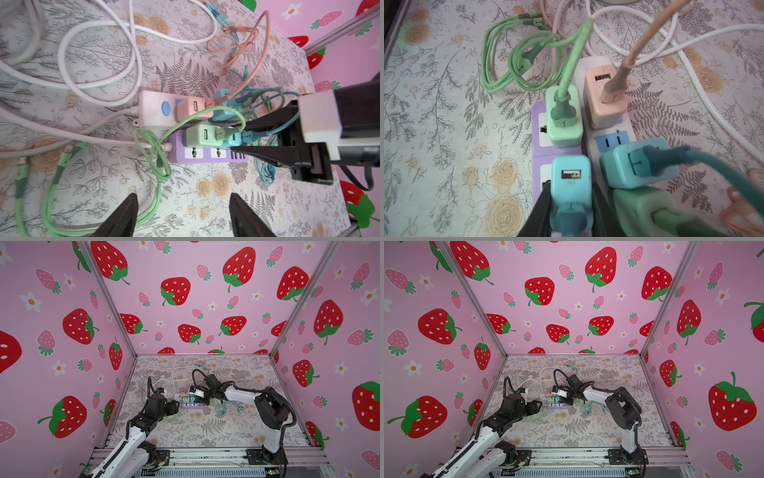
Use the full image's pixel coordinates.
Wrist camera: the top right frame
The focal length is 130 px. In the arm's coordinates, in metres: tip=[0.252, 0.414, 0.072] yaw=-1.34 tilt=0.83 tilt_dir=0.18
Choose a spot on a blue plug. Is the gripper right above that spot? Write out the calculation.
Blue plug: pixel (571, 176)
Going straight down, the gripper lands at: (570, 191)
Gap right in the image ≈ -0.001 m
Gap up in the image ≈ 0.009 m
Image right, in the arm's axes = (cos(yaw), sin(yaw)) = (cos(-1.34), sin(-1.34)) = (0.229, -0.973)
Image up, in the arm's axes = (-sin(yaw), cos(yaw)) = (0.973, 0.229)
Move = gap right * image right + gap up * image up = -0.001 * (0.229, -0.973) + 0.009 * (0.973, 0.229) = (0.009, 0.003) m
New position = tip + move = (0.252, 0.414) + (0.009, 0.003) = (0.261, 0.417) m
Length of the move = sqrt(0.009^2 + 0.003^2) = 0.009 m
Lined up (within 0.02 m)? 0.009 < 0.02, so yes
